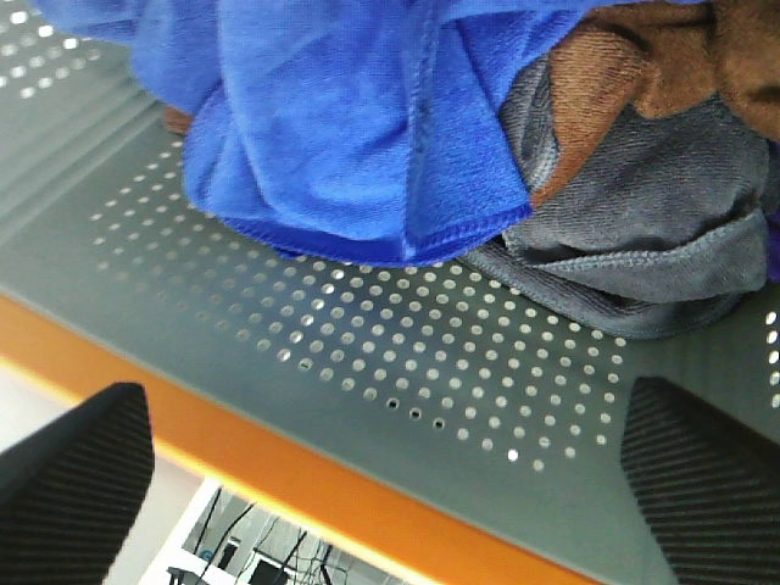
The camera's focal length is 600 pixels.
Exercise: find the lateral displacement from the fingertips to the brown cloth at <658, 62>. The left/right displacement of the brown cloth at <658, 62> relative to the tool tip is 0.095 m right.
Tell me which way, left or right, the TCP should go for the orange strip at <282, 457>. From the hand's current position, the orange strip at <282, 457> is to the left.
Estimate the left/right move needed to align the gripper with the towel at <355, 135>. The sideways correction needed to align the end effector with the towel at <355, 135> is 0.012 m left.
How far forward must the end effector still travel before its fingertips draw even with the brown cloth at <658, 62>? To be level with the brown cloth at <658, 62>, the gripper must still advance 0.116 m.
Which way is the grey cloth at <646, 244> from the fingertips, left or right, and how far? Measured sideways from the fingers, the position of the grey cloth at <646, 244> is 0.101 m right.
